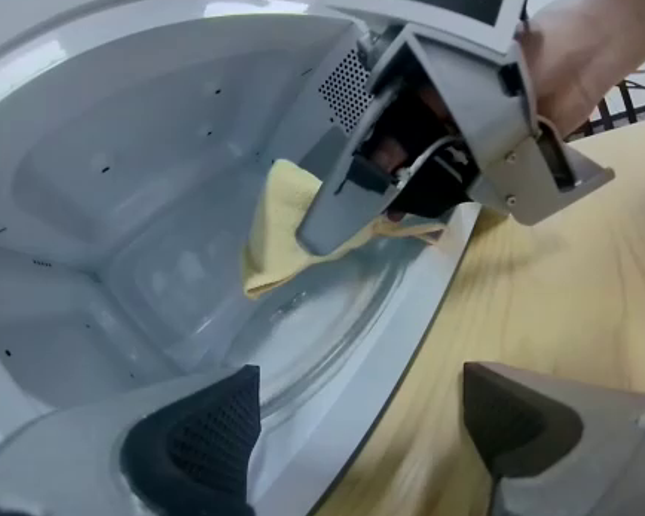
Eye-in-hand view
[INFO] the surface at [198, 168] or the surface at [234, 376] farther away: the surface at [198, 168]
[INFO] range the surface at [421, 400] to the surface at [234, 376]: 98 millimeters
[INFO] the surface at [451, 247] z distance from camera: 147 millimeters
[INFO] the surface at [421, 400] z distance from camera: 100 millimeters
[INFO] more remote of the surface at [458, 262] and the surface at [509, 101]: the surface at [458, 262]
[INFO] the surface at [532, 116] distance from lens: 57 millimeters
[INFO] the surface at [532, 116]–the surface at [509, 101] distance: 12 millimeters
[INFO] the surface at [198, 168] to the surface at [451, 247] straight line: 294 millimeters
